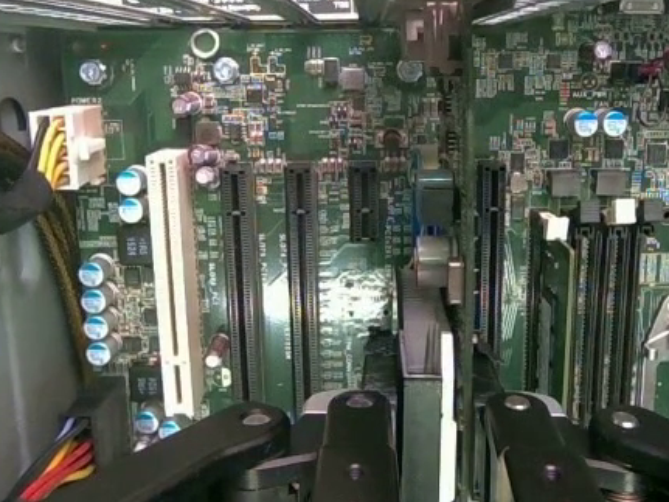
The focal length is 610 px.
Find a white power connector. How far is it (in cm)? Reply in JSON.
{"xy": [83, 118], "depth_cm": 18.2}
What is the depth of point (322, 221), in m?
0.205
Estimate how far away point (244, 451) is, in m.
0.090
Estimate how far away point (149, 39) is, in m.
0.193
